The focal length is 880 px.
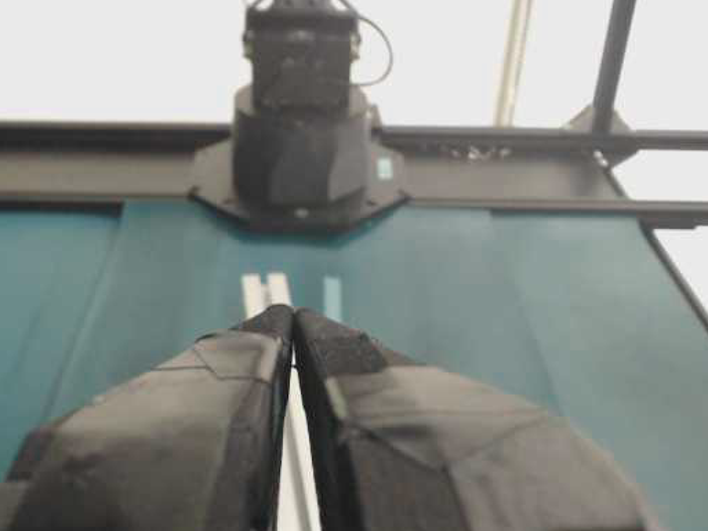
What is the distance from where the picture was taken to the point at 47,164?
2.613 feet

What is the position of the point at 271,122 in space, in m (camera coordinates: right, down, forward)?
(-0.065, -0.113, 0.690)

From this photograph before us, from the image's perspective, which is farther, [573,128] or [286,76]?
[573,128]

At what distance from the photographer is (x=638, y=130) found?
89.4 centimetres

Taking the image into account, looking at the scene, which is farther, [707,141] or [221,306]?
[707,141]

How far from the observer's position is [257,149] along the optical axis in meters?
0.706

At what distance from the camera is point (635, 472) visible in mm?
505

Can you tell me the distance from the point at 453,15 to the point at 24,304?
0.618 meters

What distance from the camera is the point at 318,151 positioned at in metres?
0.705

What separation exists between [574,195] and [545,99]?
11.75 inches

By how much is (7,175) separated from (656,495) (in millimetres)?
592

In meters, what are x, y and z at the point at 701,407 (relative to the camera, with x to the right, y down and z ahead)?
(0.218, 0.089, 0.558)

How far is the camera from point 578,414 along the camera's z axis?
1.797ft

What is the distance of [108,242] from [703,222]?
0.512 m

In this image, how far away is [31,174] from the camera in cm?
77.7

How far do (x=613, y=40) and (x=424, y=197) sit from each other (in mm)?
251

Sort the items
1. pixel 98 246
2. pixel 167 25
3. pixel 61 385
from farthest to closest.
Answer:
1. pixel 167 25
2. pixel 98 246
3. pixel 61 385

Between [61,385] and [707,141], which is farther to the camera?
[707,141]

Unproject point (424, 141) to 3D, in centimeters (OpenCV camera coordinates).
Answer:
(6.8, -12.0, 85.5)

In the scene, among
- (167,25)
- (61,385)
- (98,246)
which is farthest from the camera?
(167,25)

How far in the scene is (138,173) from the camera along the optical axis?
786 millimetres

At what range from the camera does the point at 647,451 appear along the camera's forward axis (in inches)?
20.45

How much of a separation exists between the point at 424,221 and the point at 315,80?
0.156 metres
